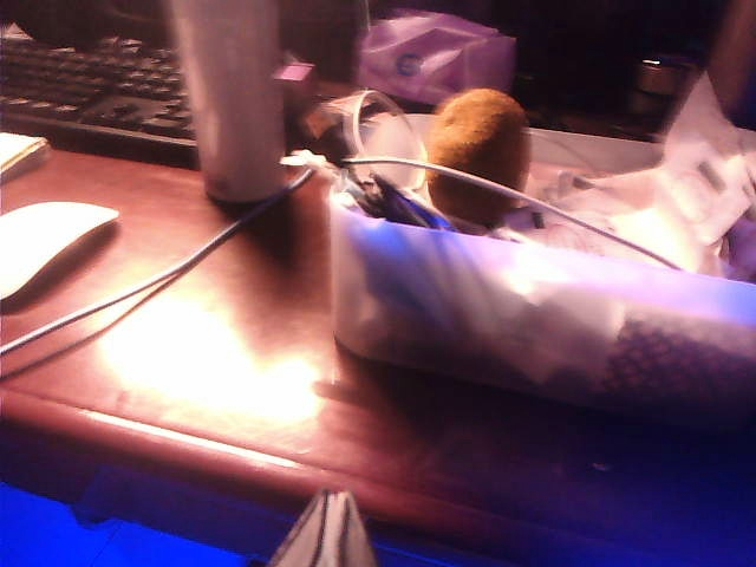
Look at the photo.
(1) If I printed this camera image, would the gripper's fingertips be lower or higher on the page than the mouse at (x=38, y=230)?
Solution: In the camera image, the gripper's fingertips appear lower than the mouse at (x=38, y=230).
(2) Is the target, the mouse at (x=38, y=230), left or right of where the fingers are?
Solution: I'd say left.
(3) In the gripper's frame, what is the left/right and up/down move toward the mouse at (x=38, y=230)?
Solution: The gripper should go 8.6 inches to the left and 2.3 inches down.
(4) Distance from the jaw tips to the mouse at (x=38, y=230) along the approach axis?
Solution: 10.0 inches in the pointing direction.
